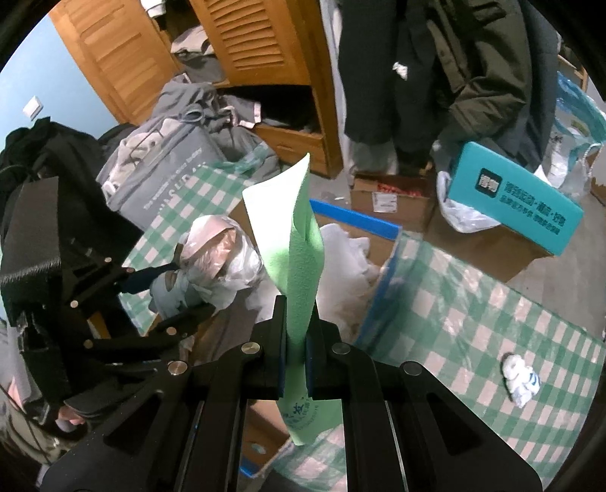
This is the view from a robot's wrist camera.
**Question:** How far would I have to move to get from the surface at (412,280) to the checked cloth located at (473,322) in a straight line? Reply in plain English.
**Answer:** It's about 121 mm.

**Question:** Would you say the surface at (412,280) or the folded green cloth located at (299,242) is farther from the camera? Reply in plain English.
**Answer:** The surface at (412,280) is deeper.

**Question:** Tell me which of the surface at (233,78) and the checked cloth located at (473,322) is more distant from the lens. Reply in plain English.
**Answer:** The surface at (233,78) sits farther back.

